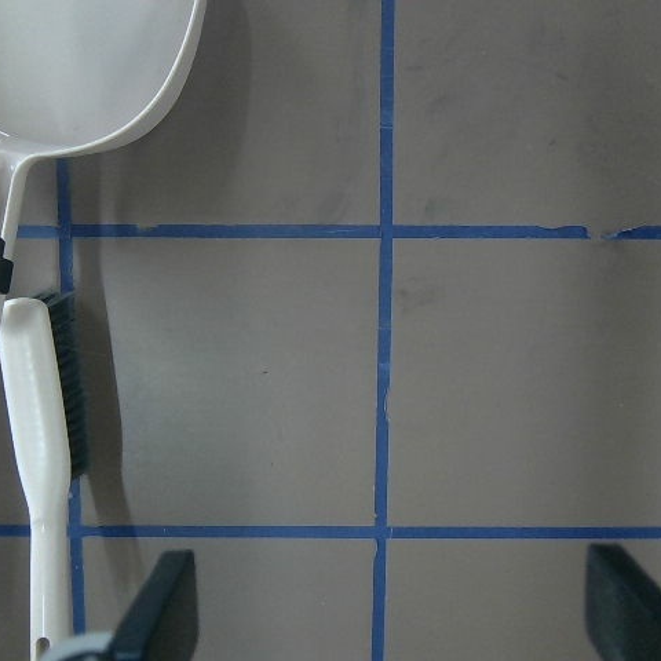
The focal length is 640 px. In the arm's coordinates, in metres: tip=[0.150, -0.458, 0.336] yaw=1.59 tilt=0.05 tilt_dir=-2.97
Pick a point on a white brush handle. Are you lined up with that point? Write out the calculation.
White brush handle: pixel (29, 368)
Where the gripper would land: (360, 384)
Error right in the picture ~ -0.231 m
Error up in the picture ~ 0.022 m
Picture right, in the arm's axes = (cos(yaw), sin(yaw)) = (cos(1.59), sin(1.59)) = (-0.019, 1.000)
Picture up, in the arm's axes = (-sin(yaw), cos(yaw)) = (-1.000, -0.019)
Move = error right * picture right + error up * picture up = -0.231 * (-0.019, 1.000) + 0.022 * (-1.000, -0.019) = (-0.018, -0.231) m
New position = tip + move = (0.150, -0.458) + (-0.018, -0.231) = (0.132, -0.689) m
Distance to move = sqrt((-0.018)**2 + (-0.231)**2) = 0.232 m
Lined up (within 0.02 m)? 0.232 >= 0.02, so no
